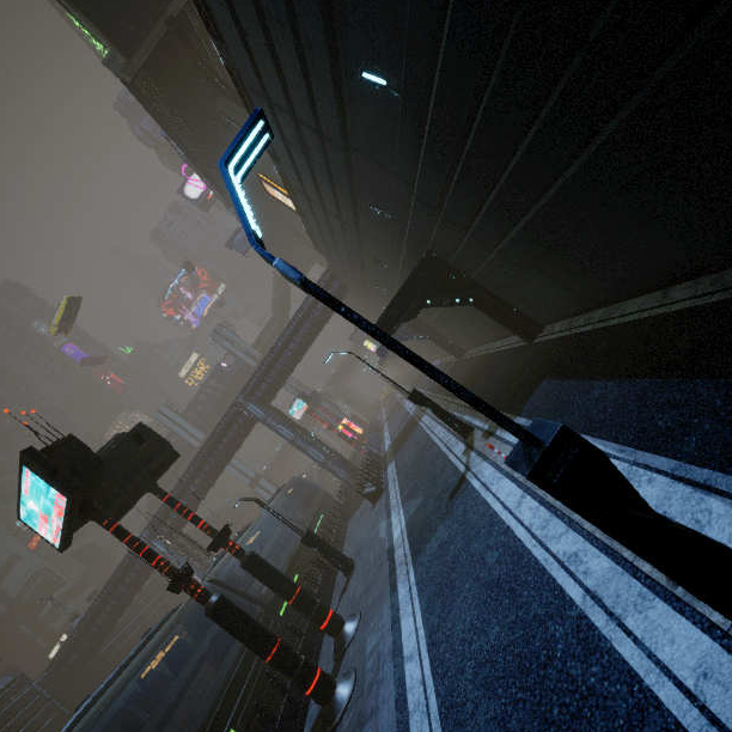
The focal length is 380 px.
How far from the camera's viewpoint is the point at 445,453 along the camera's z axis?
14.6m

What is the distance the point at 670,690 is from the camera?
136 inches

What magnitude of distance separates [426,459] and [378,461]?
1059cm

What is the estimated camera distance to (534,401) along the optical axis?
1026 cm

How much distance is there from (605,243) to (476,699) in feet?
27.7

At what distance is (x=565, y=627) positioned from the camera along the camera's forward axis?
4.88 metres

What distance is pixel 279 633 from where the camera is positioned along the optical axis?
14665 mm

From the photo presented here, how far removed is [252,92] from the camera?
37.1 feet

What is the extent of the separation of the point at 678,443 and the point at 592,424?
2051 millimetres

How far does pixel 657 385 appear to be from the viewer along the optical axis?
6.23m

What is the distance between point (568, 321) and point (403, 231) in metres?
6.53

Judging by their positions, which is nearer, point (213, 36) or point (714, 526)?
point (714, 526)

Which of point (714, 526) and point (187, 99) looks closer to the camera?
point (714, 526)

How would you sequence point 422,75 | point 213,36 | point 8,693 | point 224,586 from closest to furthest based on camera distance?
point 422,75, point 213,36, point 224,586, point 8,693

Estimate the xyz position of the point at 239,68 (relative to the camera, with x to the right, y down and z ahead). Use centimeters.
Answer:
(-349, -823, 1053)

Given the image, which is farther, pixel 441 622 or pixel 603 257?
pixel 603 257

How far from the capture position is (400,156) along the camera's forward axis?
389 inches

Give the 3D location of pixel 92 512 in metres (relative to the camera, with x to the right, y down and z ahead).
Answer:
(-6.88, 3.69, 9.54)

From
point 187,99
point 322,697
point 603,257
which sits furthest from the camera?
point 187,99

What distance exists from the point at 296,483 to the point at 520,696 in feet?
93.7

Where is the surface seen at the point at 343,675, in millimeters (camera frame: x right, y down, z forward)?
(-553, 7729, 9576)

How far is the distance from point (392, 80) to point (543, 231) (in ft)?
14.6

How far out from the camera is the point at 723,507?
160 inches
